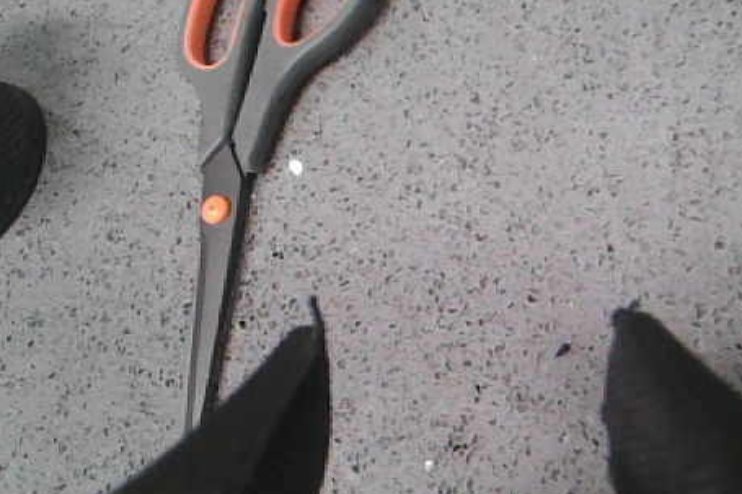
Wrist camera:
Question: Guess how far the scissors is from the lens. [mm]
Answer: About 285 mm

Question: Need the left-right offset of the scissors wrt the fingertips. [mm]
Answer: Left 77 mm

